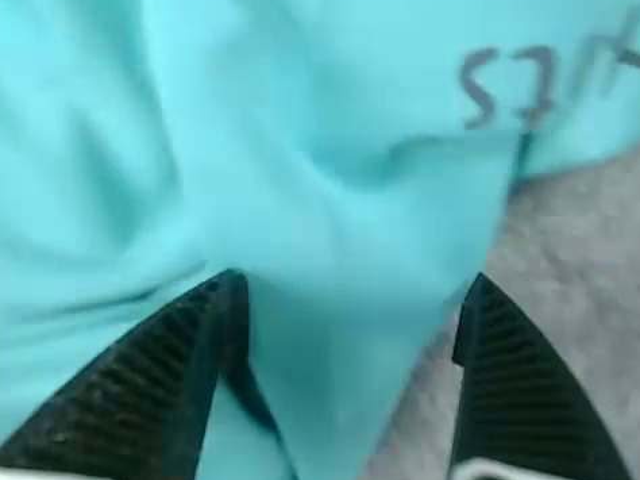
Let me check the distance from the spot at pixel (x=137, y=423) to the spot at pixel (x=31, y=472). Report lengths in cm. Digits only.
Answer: 1.6
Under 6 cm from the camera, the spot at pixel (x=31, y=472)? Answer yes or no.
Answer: No
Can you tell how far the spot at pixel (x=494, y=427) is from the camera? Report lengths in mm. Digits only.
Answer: 92
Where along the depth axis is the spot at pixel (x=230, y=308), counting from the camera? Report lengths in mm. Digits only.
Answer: 126
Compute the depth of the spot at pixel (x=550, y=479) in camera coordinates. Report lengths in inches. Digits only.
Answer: 3.2
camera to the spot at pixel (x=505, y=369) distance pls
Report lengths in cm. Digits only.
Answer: 10.5
